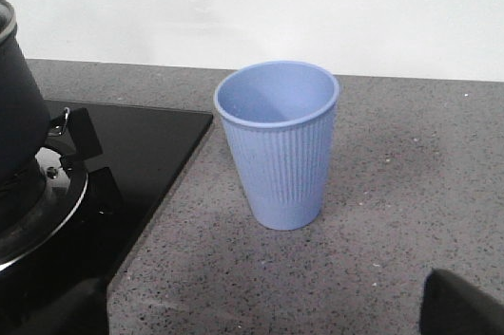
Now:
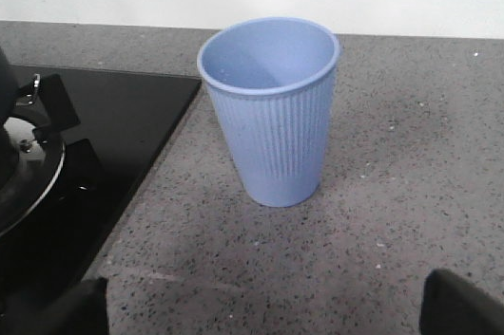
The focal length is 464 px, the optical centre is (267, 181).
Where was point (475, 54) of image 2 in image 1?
[465, 95]
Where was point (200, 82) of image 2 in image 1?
[212, 116]
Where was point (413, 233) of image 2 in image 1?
[406, 255]
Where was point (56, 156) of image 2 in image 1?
[80, 182]
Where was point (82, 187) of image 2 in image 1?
[102, 211]
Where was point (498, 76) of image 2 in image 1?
[486, 115]
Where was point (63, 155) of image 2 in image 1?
[86, 181]
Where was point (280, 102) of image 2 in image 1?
[286, 134]
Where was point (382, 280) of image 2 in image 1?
[378, 296]
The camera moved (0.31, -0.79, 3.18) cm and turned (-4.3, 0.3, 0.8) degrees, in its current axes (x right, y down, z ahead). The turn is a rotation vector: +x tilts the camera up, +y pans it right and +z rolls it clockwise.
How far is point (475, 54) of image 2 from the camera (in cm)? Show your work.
Match in image 1: (465, 95)
Lens distortion: small
Corrected for the turn = (465, 95) rotated by (4.3, -0.3, -0.8) degrees = (464, 56)
Shift in x = 464 - 475 = -11 px
Pixels from centre = 464 - 267 = 197 px
Depth = (focal length * move right - pixels from centre * move ahead) / shift = (464 * 0.31 - 197 * 3.18) / (-11) = (143.84 - 626.46) / (-11) = -482.62 / (-11) = 43.9 cm
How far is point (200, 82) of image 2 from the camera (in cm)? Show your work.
Match in image 1: (212, 116)
Lens distortion: small
Corrected for the turn = (212, 116) rotated by (4.3, -0.3, -0.8) degrees = (208, 81)
Shift in x = 208 - 200 = 8 px, too small to triangulate
Depth ≈ 43.0 cm
